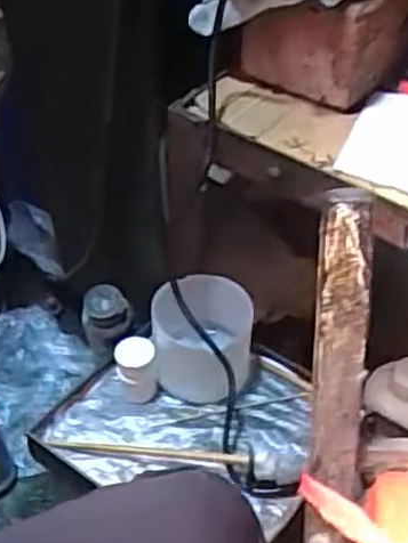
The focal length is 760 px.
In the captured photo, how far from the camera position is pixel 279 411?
2.262ft

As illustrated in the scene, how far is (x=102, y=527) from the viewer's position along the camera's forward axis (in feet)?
1.326

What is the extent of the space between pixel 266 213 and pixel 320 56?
0.425 meters

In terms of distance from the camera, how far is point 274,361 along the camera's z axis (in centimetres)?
73.6

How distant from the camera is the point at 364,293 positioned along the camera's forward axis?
0.487m

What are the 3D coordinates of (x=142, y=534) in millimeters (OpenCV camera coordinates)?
(-34, 144, 397)

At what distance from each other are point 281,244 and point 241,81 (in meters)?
0.402

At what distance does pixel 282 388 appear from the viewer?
710 mm

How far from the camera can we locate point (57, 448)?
64.5 cm

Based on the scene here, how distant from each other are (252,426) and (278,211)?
1.308ft

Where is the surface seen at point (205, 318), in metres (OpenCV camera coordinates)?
(0.001, 0.046, 0.719)

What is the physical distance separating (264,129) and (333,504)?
0.973 ft

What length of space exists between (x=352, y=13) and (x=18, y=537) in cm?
42.9

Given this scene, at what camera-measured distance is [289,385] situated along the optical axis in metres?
0.713

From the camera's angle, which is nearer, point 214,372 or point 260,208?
point 214,372

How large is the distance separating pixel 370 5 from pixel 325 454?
0.326 metres

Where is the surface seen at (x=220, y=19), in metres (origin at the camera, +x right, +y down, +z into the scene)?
(0.013, -0.194, 0.629)

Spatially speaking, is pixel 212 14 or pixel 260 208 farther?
pixel 260 208

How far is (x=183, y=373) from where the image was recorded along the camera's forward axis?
2.295 feet

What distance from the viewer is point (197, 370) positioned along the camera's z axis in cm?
69.5
